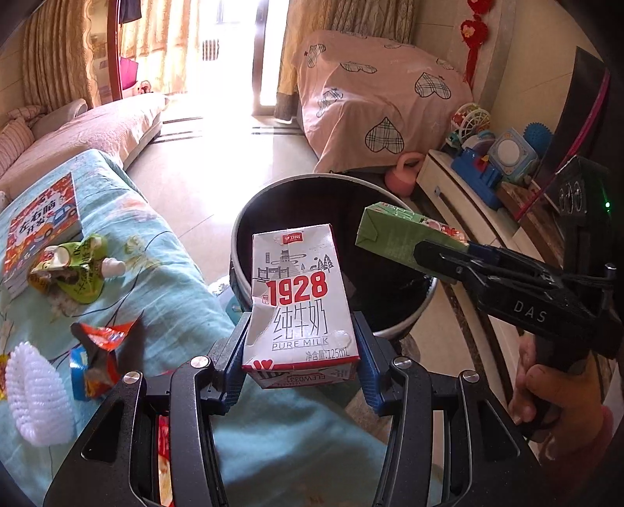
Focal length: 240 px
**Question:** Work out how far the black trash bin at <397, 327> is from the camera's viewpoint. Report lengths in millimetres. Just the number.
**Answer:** 165

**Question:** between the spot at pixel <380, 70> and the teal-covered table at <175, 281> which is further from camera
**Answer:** spot at pixel <380, 70>

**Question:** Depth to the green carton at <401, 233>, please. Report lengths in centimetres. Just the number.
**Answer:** 16.1

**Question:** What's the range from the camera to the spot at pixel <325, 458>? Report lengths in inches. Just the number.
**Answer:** 4.4

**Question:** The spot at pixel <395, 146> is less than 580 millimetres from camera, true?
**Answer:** No.

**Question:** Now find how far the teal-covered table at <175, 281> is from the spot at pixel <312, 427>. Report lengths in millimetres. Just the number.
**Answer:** 160

